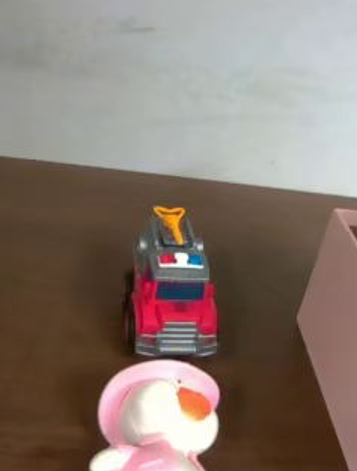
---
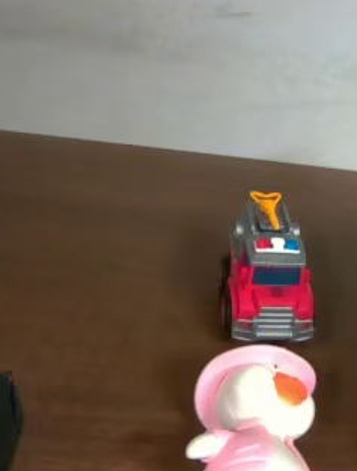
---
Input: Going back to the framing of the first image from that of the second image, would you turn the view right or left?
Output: right
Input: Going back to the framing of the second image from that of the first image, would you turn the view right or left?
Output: left
